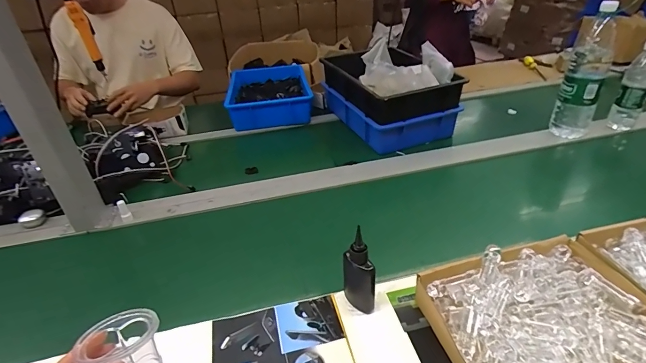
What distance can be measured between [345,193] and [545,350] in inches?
20.82

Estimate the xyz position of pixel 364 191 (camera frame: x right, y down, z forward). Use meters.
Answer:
(0.104, 0.024, 0.887)

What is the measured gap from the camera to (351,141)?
115.2cm

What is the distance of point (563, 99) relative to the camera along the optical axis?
92.1cm

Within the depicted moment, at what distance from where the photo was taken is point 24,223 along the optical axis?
759 millimetres

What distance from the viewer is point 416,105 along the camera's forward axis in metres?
0.900

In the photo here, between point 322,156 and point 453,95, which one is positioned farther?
point 322,156

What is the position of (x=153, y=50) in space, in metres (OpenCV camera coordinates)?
(-0.680, -0.525, 1.426)

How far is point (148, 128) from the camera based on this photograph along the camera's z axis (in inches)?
40.75

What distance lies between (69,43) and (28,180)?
2.464 feet

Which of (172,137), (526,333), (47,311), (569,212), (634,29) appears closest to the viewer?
(526,333)

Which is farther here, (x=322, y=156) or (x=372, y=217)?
(x=322, y=156)

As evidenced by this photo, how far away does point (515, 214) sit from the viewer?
0.905 metres

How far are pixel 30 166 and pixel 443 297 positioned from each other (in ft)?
2.940

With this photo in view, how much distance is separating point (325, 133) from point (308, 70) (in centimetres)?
40.9

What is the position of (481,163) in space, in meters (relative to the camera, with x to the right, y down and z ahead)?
(0.398, -0.044, 0.892)

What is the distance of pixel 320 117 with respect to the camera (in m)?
1.188

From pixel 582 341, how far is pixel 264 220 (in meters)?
0.629

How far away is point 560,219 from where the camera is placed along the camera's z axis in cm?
89.5

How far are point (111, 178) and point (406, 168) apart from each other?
0.710 meters

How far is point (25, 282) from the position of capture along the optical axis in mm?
767

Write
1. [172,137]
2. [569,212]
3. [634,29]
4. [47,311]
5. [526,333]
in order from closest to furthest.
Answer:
[526,333] → [47,311] → [569,212] → [172,137] → [634,29]

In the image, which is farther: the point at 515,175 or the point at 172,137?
the point at 172,137
